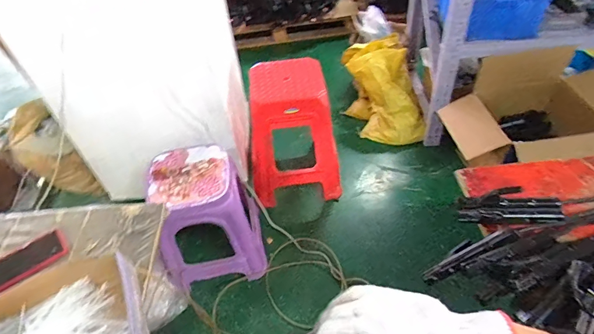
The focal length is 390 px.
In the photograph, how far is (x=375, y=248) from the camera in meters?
1.897

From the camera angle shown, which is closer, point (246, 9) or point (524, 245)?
point (524, 245)

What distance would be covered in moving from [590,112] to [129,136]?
2185 millimetres

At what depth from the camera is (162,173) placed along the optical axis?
1.363 metres

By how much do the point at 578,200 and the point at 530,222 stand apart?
14.4cm

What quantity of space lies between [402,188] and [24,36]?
5.348ft

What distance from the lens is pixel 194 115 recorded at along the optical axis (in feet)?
4.687

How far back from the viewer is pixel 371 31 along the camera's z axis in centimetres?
231.2

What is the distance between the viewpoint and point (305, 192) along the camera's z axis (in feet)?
5.937

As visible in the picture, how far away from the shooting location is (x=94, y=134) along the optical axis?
1460mm

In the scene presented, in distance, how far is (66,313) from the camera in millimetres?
638

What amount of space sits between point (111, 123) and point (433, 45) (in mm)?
1424

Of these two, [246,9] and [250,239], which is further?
[246,9]

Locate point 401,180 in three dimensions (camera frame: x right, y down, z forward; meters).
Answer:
(0.534, 0.071, 1.980)

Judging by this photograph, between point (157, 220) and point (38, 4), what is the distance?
81.9 centimetres

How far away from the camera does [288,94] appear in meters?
1.535

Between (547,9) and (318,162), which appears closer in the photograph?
(318,162)

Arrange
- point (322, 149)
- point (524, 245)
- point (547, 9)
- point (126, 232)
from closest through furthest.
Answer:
point (524, 245), point (126, 232), point (322, 149), point (547, 9)

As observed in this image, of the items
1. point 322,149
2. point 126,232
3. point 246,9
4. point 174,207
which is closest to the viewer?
point 126,232

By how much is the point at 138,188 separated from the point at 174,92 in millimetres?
529

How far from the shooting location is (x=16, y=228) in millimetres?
855

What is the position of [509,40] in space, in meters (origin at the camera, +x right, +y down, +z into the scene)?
(1.173, -0.699, 2.148)

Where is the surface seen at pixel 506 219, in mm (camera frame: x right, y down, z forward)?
(414, 103, 766)
